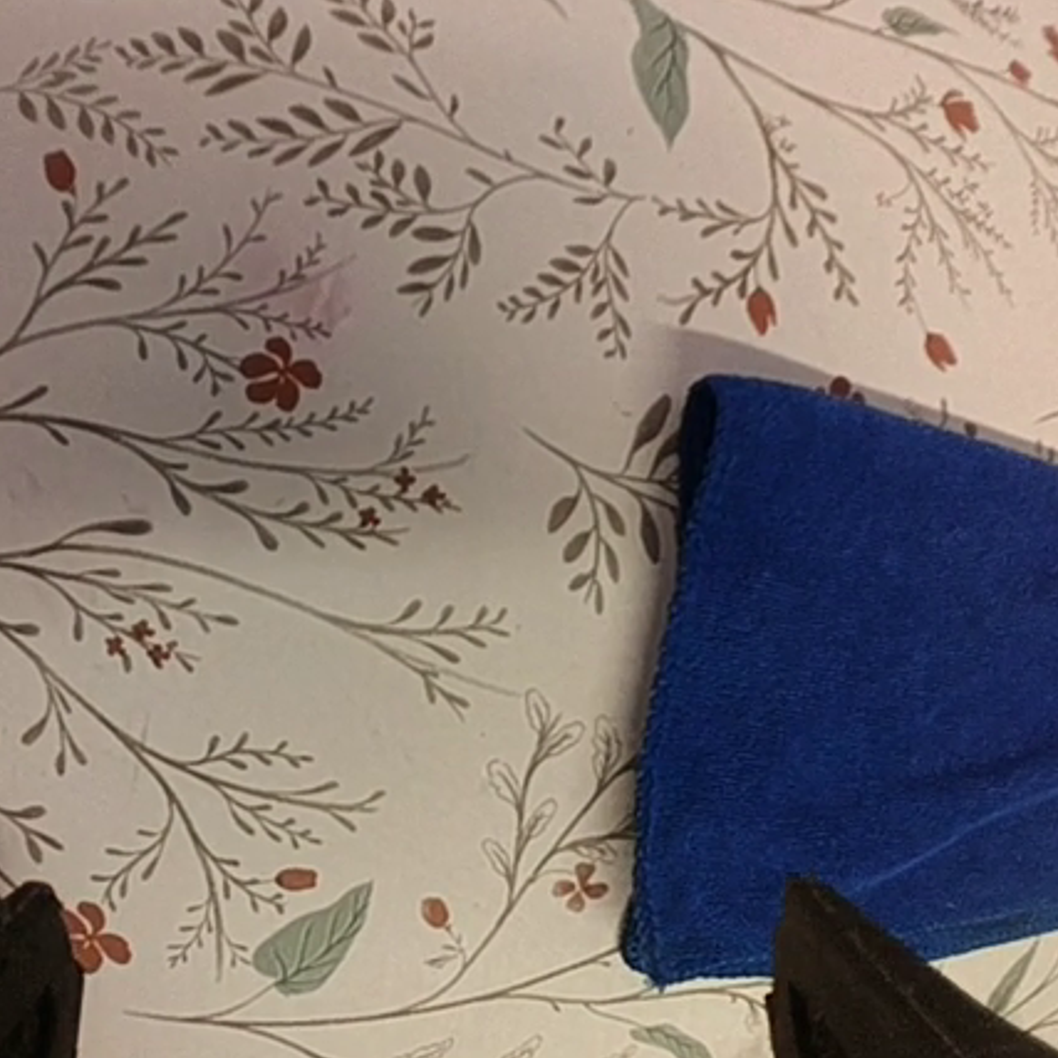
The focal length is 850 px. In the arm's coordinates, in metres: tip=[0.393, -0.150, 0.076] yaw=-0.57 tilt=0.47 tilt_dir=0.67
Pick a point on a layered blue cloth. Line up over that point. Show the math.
Layered blue cloth: at (937, 687)
Going straight down, the gripper lands at: (365, 768)
Error right in the picture ≈ 0.142 m
Error up in the picture ≈ 0.008 m
Picture right, in the arm's axes = (cos(yaw), sin(yaw)) = (cos(-0.57), sin(-0.57)) = (0.842, -0.540)
Picture up, in the arm's axes = (-sin(yaw), cos(yaw)) = (0.540, 0.842)
Move = error right × picture right + error up × picture up = 0.142 × (0.842, -0.540) + 0.008 × (0.540, 0.842) = (0.124, -0.070) m
New position = tip + move = (0.393, -0.150) + (0.124, -0.070) = (0.517, -0.220) m
Distance to move = √(0.124² + (-0.070)²) = 0.142 m
Already lined up (within 0.02 m)? 0.142 ≥ 0.02, so no
